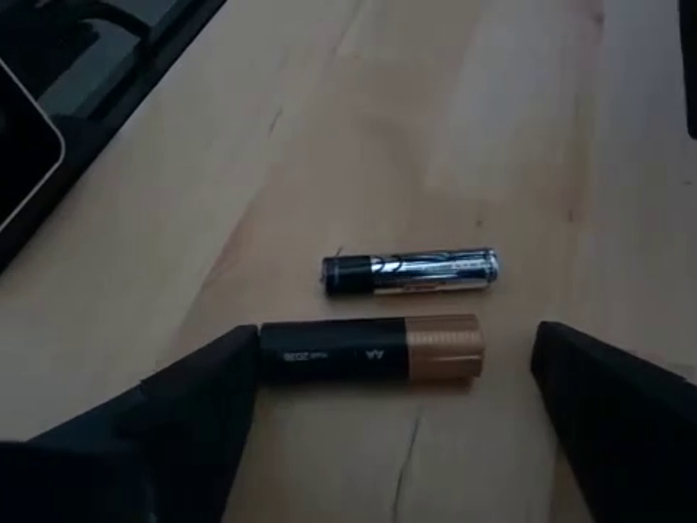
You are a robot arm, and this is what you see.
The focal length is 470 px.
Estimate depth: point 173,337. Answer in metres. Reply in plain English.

I'd say 0.111 m.

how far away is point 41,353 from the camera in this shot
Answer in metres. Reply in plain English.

0.110 m, roughly.

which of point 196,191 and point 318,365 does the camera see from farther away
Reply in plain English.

Point 196,191 is more distant.

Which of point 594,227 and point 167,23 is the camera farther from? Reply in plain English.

Point 167,23 sits farther back.

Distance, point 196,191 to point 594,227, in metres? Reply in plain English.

Looks like 0.108 m.

